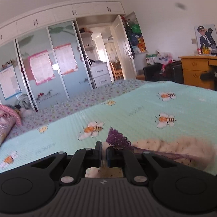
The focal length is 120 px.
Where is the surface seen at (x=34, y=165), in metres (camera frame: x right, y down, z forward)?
(-0.050, 0.038, 0.067)

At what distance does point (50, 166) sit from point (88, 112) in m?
0.877

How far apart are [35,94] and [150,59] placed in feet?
7.600

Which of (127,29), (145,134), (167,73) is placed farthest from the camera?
(127,29)

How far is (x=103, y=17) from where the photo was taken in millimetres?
2349

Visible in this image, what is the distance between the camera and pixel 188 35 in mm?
1429

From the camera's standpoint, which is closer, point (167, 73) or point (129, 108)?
point (129, 108)

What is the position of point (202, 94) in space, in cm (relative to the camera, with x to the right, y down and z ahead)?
(63.6, -10.5, 65.8)

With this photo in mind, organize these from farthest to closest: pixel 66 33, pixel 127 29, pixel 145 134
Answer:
pixel 127 29 → pixel 66 33 → pixel 145 134

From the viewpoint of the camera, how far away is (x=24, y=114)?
1453 mm

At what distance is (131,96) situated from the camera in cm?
99.6

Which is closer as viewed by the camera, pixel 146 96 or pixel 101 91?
pixel 146 96

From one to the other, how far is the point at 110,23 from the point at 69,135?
10.545 feet

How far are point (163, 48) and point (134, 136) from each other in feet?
7.124

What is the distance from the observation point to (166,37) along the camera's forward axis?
1845mm

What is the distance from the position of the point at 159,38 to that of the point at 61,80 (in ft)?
6.872

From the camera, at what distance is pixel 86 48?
254.8 centimetres

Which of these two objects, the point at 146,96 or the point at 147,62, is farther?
the point at 147,62

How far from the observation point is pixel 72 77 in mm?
2355

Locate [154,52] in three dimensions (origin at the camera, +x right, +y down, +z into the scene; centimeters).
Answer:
(95.2, -114.7, 224.2)

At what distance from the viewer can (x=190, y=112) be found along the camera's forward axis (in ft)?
1.742

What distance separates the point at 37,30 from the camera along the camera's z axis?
71.27 inches

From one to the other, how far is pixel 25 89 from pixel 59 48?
3.364ft
